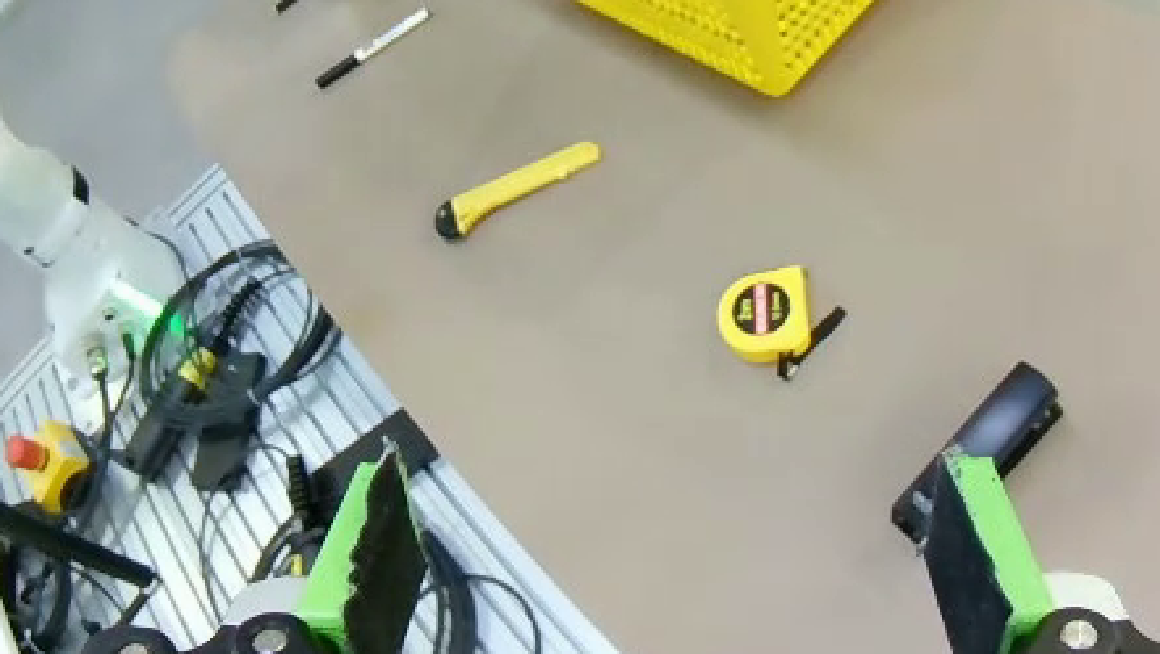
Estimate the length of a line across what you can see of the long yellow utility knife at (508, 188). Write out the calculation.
Physical size ≈ 14.2 cm
Opposite edges: (436, 229), (592, 142)
Apparent size = sqrt((592 - 436)^2 + (229 - 142)^2) = 179 px
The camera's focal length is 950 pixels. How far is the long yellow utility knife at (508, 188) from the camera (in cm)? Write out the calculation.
Depth = focal length * physical size / apparent size = 950 * 14.2 / 179 = 75.4 cm
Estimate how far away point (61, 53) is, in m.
3.13
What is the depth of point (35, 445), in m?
0.84
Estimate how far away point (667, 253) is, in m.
0.68
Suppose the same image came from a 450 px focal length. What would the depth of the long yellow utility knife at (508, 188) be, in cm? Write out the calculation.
Depth = focal length * physical size / apparent size = 450 * 14.2 / 179 = 35.7 cm
